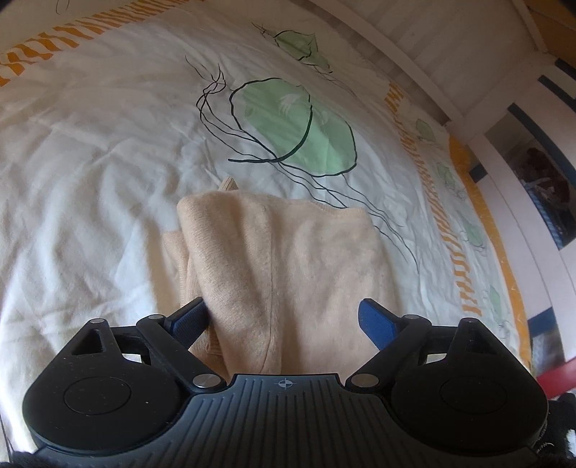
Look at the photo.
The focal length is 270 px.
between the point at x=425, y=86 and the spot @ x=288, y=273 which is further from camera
the point at x=425, y=86
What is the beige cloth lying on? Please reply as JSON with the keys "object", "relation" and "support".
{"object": "beige cloth", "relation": "on", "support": "white patterned bed cover"}
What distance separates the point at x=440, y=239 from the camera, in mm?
~500 mm
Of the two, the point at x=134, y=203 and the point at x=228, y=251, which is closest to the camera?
the point at x=228, y=251
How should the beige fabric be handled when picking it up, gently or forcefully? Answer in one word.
Gently
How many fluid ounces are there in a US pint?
There are 16 US fluid ounces in a US pint.
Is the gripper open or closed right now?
The gripper is open, with its two dark fingers spread apart.
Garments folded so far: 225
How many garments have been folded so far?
So far, 225 garments have been folded.
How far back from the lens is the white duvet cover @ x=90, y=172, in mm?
~169 mm
